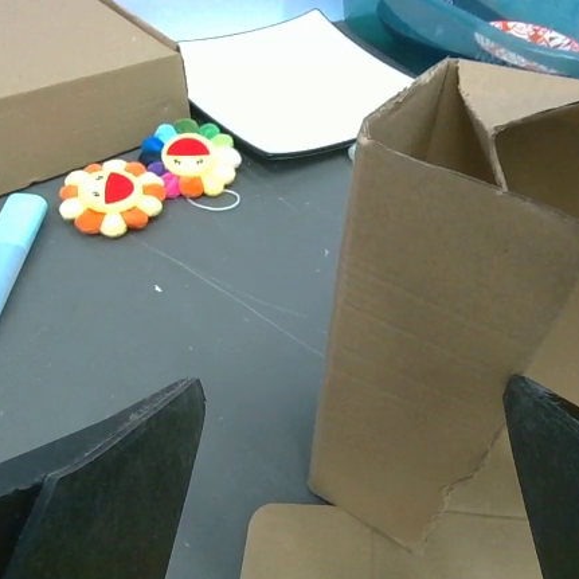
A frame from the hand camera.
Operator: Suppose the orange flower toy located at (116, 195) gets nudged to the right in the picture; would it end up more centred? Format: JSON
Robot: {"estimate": "yes"}
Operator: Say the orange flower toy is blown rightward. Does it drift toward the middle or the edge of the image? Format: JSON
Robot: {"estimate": "the middle"}
